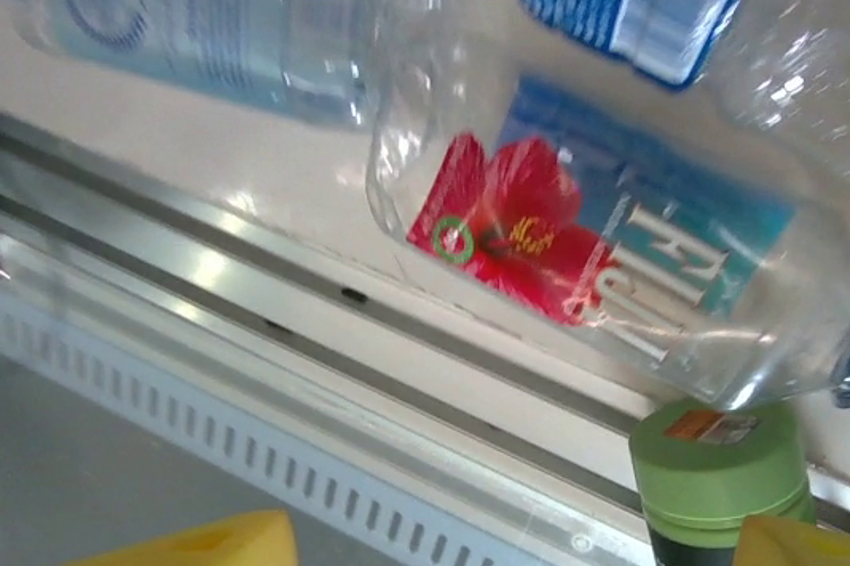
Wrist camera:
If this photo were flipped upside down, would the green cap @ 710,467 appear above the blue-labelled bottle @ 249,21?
Yes

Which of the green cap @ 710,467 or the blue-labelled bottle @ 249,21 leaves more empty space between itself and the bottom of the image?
The blue-labelled bottle

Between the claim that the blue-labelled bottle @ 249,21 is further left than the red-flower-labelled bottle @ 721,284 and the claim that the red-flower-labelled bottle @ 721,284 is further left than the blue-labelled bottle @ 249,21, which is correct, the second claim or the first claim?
The first claim

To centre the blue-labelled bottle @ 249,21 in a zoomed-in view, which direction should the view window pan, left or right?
Left

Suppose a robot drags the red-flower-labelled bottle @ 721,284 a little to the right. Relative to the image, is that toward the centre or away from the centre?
Away from the centre

